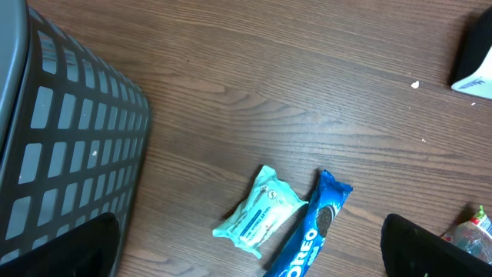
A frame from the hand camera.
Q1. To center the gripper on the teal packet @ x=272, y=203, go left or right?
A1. Right

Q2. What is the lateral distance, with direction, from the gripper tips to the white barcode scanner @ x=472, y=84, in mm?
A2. Right 306 millimeters

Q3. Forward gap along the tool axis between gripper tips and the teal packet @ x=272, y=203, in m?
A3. Around 0.210 meters

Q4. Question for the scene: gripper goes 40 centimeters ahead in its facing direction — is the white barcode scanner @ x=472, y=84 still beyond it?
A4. No

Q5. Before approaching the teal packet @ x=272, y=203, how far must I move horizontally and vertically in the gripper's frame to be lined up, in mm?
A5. Right 36 millimeters, down 167 millimeters

